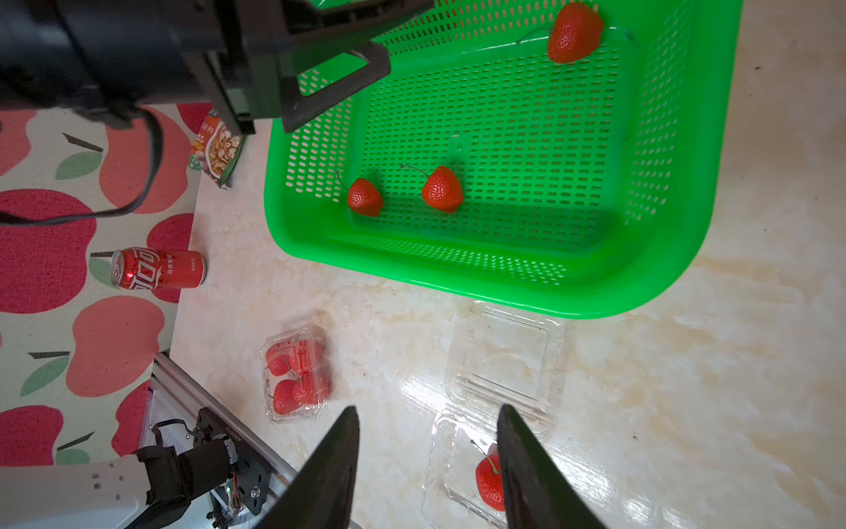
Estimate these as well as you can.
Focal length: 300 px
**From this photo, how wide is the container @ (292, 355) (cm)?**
Edge to edge, the container @ (292, 355) spans 9.1 centimetres.

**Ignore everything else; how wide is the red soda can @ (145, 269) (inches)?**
From the image, the width of the red soda can @ (145, 269) is estimated at 2.3 inches.

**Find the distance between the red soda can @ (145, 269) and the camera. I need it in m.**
The camera is separated from the red soda can @ (145, 269) by 0.482 metres.

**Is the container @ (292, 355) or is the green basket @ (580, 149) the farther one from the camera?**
Comparing the green basket @ (580, 149) and the container @ (292, 355), the more distant object is the container.

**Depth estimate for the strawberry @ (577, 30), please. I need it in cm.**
Seen from the camera, the strawberry @ (577, 30) lies at a depth of 24.5 centimetres.

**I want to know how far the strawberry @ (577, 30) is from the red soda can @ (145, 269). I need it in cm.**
The segment joining the strawberry @ (577, 30) and the red soda can @ (145, 269) has a length of 65.5 centimetres.

